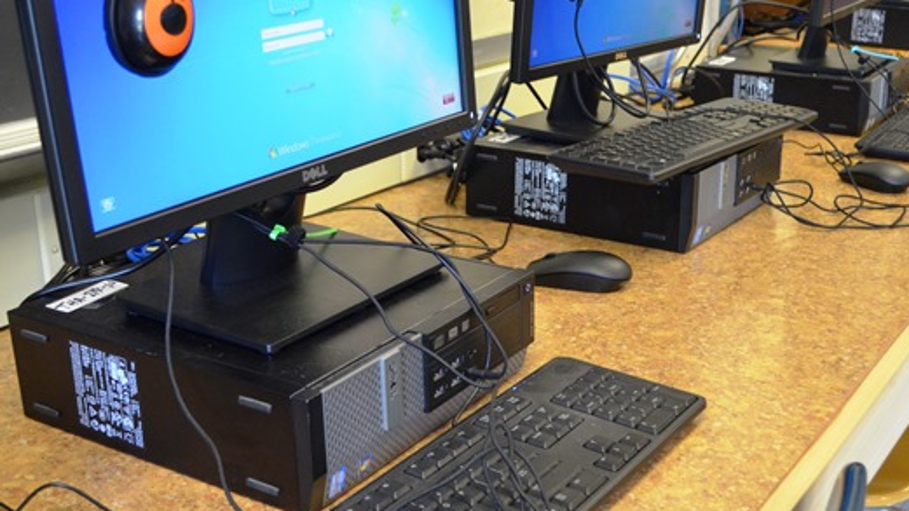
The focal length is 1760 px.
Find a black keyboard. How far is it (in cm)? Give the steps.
Position in the image: (679, 140)
Edges: (557, 164), (815, 112)
Apparent size = sqrt((815 - 557)^2 + (164 - 112)^2) = 263 px
Real size ≈ 29.9 cm
Distance = focal length * real size / apparent size = 1760 * 29.9 / 263 = 200.1 cm
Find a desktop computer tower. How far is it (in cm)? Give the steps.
Position in the image: (609, 201)
Edges: (466, 187), (759, 201)
Apparent size = sqrt((759 - 466)^2 + (201 - 187)^2) = 293 px
Real size ≈ 33.8 cm
Distance = focal length * real size / apparent size = 1760 * 33.8 / 293 = 203.0 cm
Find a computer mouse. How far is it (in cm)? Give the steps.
Position in the image: (581, 271)
Edges: (527, 267), (630, 272)
Apparent size = sqrt((630 - 527)^2 + (272 - 267)^2) = 103 px
Real size ≈ 10.8 cm
Distance = focal length * real size / apparent size = 1760 * 10.8 / 103 = 184.5 cm
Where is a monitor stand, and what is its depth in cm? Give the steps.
Position in the image: (271, 283)
Edges: (121, 297), (438, 269)
Apparent size = sqrt((438 - 121)^2 + (297 - 269)^2) = 318 px
Real size ≈ 28.0 cm
Distance = focal length * real size / apparent size = 1760 * 28.0 / 318 = 155.0 cm
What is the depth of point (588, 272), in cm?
183.7
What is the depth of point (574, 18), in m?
2.043
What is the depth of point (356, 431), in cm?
146.3
